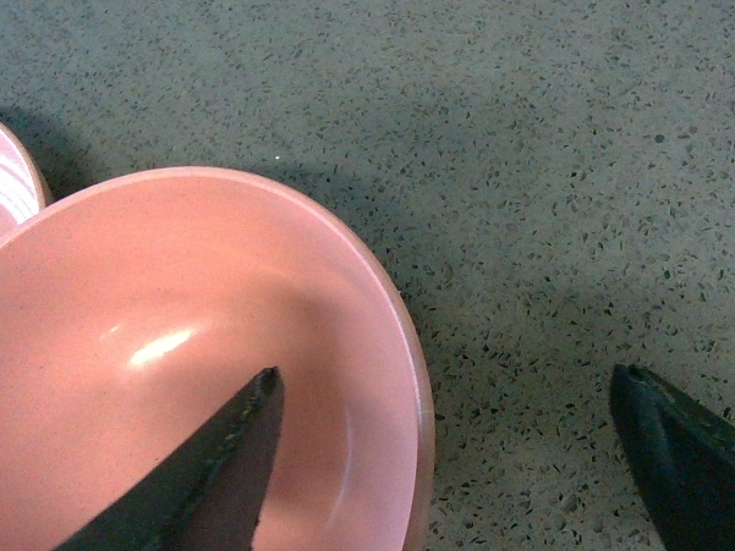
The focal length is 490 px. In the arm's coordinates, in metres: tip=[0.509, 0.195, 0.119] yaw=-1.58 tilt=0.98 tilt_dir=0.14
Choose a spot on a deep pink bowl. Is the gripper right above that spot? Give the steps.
Deep pink bowl: at (148, 324)
Spot straight below the gripper: (430, 377)
Offset right in the picture: about -0.094 m
Offset up in the picture: about 0.026 m
Picture right, in the arm's axes = (cos(yaw), sin(yaw)) = (cos(-1.58), sin(-1.58)) = (-0.009, -1.000)
Picture up, in the arm's axes = (-sin(yaw), cos(yaw)) = (1.000, -0.009)
Move = offset right * picture right + offset up * picture up = -0.094 * (-0.009, -1.000) + 0.026 * (1.000, -0.009) = (0.027, 0.094) m
Goal = tip + move = (0.509, 0.195) + (0.027, 0.094) = (0.536, 0.289) m
Distance to move = sqrt(0.027^2 + 0.094^2) = 0.098 m
Lined up (within 0.02 m)? 0.098 >= 0.02, so no
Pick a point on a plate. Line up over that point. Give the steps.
Plate: at (14, 177)
Spot straight below the gripper: (430, 377)
Offset right in the picture: about -0.165 m
Offset up in the picture: about 0.087 m
Picture right, in the arm's axes = (cos(yaw), sin(yaw)) = (cos(-1.58), sin(-1.58)) = (-0.009, -1.000)
Picture up, in the arm's axes = (-sin(yaw), cos(yaw)) = (1.000, -0.009)
Move = offset right * picture right + offset up * picture up = -0.165 * (-0.009, -1.000) + 0.087 * (1.000, -0.009) = (0.088, 0.164) m
Goal = tip + move = (0.509, 0.195) + (0.088, 0.164) = (0.597, 0.359) m
Distance to move = sqrt(0.088^2 + 0.164^2) = 0.186 m
Lined up to begin with (within 0.02 m)? 0.186 >= 0.02, so no
